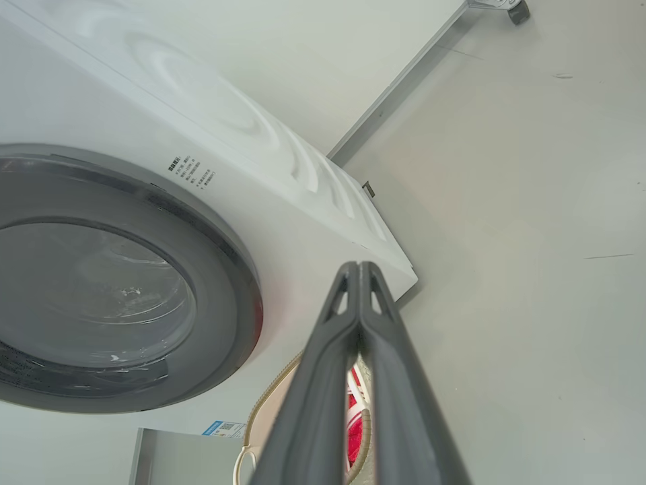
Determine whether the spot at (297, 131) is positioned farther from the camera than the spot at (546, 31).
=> Yes
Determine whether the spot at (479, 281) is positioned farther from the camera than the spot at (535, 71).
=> No
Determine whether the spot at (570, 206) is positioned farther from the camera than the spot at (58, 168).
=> Yes
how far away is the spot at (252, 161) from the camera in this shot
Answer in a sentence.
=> Relative to the camera, the spot at (252, 161) sits at a depth of 0.469 meters.
